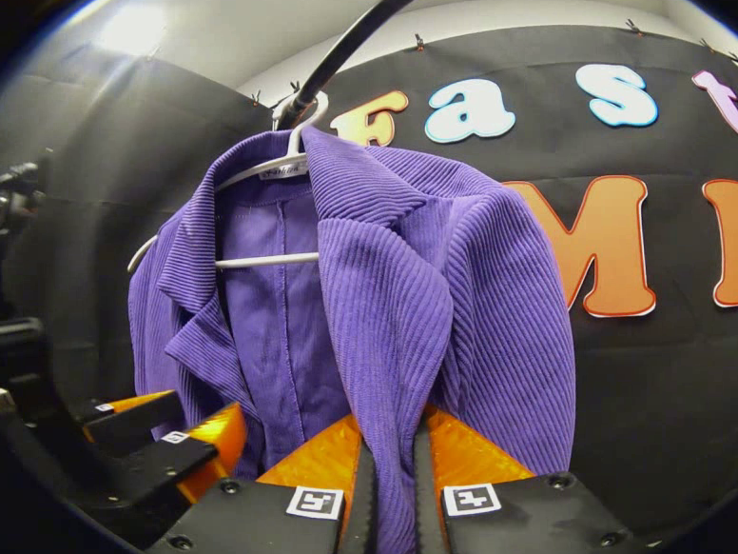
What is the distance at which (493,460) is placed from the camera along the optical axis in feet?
0.260

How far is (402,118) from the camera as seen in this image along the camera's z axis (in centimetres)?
78.7

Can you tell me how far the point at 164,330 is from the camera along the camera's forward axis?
24.0cm

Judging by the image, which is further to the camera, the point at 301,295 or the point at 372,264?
the point at 301,295

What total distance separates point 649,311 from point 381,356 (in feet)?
1.923

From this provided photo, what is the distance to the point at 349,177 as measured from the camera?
0.171 metres

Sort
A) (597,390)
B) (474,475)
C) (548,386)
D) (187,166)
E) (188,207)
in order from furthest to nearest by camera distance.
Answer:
(187,166)
(597,390)
(188,207)
(548,386)
(474,475)

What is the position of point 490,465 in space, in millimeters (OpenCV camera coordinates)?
(38, 70, 76)

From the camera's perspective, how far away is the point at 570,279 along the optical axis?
0.504 metres

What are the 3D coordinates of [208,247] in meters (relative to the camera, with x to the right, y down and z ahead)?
(-0.142, -0.028, 0.243)

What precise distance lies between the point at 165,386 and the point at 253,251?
178mm

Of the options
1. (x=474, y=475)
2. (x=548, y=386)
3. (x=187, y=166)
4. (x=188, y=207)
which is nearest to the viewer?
(x=474, y=475)

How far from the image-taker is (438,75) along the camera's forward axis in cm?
72.6

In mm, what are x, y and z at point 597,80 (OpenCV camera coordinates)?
(567, -573, 450)

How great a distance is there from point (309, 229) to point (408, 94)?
2.659ft

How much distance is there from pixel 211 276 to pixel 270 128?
3.760ft

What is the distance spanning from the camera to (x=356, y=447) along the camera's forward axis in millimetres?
99

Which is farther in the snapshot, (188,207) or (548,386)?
(188,207)

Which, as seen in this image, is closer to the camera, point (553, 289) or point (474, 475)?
point (474, 475)

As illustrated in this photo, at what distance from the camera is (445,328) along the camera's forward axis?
0.129m

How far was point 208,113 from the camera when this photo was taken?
34.46 inches

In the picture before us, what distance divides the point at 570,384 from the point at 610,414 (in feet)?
1.701

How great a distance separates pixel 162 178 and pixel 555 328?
1.046 meters
